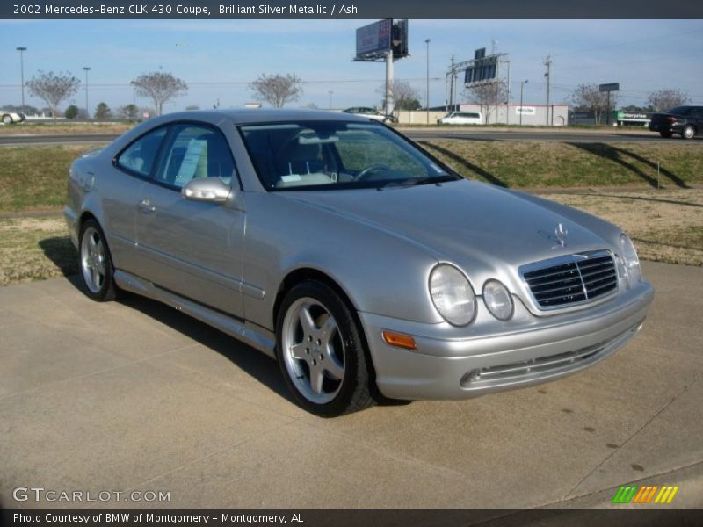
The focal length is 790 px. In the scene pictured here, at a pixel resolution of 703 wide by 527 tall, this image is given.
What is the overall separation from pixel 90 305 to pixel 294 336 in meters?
2.70

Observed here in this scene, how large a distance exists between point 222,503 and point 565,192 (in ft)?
42.0

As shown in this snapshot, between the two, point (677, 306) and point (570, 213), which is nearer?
point (570, 213)

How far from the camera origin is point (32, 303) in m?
6.29

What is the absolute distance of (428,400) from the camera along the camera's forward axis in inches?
144

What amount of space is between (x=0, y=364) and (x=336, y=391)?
2.31 meters

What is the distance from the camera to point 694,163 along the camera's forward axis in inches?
727

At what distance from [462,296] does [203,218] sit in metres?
1.86

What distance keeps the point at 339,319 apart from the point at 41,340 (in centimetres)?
259

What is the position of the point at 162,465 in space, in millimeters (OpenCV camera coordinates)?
(-845, 900, 3527)

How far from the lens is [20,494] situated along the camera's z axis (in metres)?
3.28

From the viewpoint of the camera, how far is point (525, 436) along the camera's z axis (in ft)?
12.5

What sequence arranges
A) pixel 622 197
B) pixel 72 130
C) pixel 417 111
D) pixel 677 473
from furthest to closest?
1. pixel 417 111
2. pixel 72 130
3. pixel 622 197
4. pixel 677 473

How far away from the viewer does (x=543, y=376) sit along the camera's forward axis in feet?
12.2

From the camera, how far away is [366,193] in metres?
4.51

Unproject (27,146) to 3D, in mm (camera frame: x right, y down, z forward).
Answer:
(-7340, -2659, 17922)

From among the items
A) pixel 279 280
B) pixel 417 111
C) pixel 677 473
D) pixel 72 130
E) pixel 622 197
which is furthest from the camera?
pixel 417 111

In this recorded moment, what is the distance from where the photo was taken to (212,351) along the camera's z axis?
510 cm

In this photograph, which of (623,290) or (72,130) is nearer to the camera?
(623,290)

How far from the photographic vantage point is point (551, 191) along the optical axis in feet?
49.8

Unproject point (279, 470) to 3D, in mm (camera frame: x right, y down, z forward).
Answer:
(-319, 910, 3477)

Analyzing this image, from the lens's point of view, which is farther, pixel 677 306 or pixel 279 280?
pixel 677 306

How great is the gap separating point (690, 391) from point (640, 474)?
1151 millimetres
